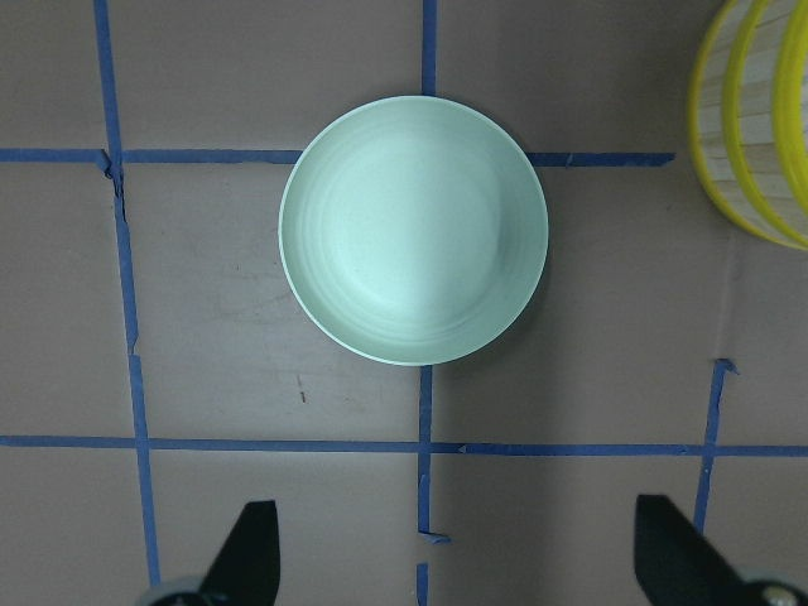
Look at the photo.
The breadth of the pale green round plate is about 20cm.
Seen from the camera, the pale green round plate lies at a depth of 45cm.
